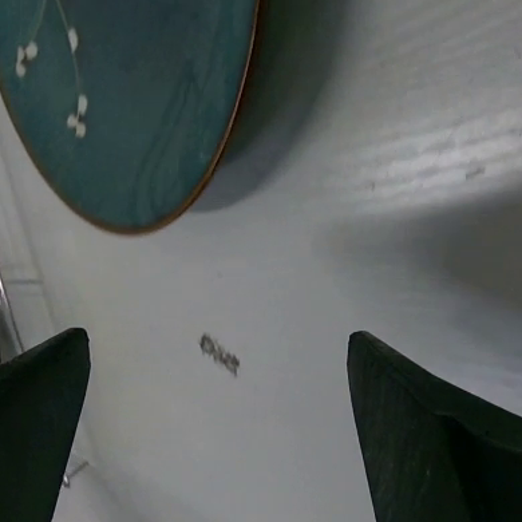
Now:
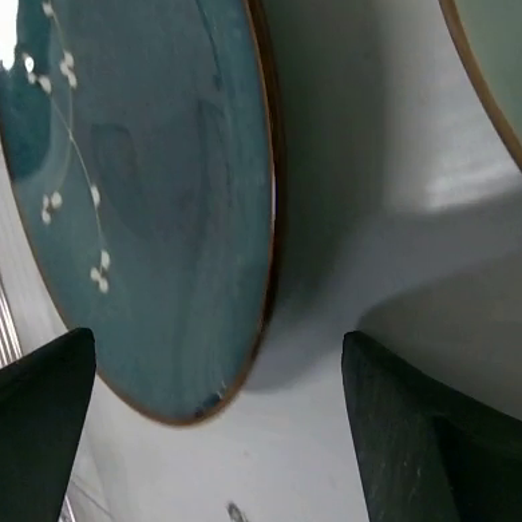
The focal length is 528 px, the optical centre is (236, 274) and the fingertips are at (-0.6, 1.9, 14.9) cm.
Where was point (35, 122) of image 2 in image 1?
out of view
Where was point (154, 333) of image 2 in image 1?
[133, 162]
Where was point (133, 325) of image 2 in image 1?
[111, 162]
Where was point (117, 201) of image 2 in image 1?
[95, 39]
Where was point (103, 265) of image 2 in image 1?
[80, 110]
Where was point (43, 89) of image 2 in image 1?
out of view
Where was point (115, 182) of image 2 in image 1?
[94, 19]
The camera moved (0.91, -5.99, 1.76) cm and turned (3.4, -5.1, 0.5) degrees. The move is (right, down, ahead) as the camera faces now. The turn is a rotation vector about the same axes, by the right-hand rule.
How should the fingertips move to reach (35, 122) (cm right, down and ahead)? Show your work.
In image 1: out of view, so can't triangulate
Depth by eye ≈ 25.8 cm
Right of the camera = (x - centre x) · depth / focal length = (35 - 236) · 25.8 / 528 = -9.8 cm
Down from the camera = (y - centre y) · depth / focal length = (122 - 274) · 25.8 / 528 = -7.4 cm
Offset = (right, down, depth) - fingertips = (-9.8, -7.4, 25.8) - (-0.6, 1.9, 14.9) = (-9.2, -9.3, 10.9) cm
Between the fingers? no
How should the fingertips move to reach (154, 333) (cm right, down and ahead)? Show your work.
In image 1: (133, 162)
Lens distortion: small
With the camera's turn undone = (133, 162) rotated by (-3.4, 5.1, -0.5) degrees = (181, 196)
Shift in y = 196 - 333 = -137 px
Pixels from centre = 196 - 274 = -78 px
Depth = (focal length · move down - pixels from centre · move ahead) / shift = (528 · (-5.99) - (-78) · 1.76) / (-137) = (-3162.72 - (-137.28)) / (-137) = -3025.44 / (-137) = 22.1 cm
Right of the camera = (x - centre x) · depth / focal length = (154 - 236) · 22.1 / 528 = -3.4 cm
Down from the camera = (y - centre y) · depth / focal length = (333 - 274) · 22.1 / 528 = 2.5 cm
Offset = (right, down, depth) - fingertips = (-3.4, 2.5, 22.1) - (-0.6, 1.9, 14.9) = (-2.8, 0.6, 7.2) cm
Between the fingers? no
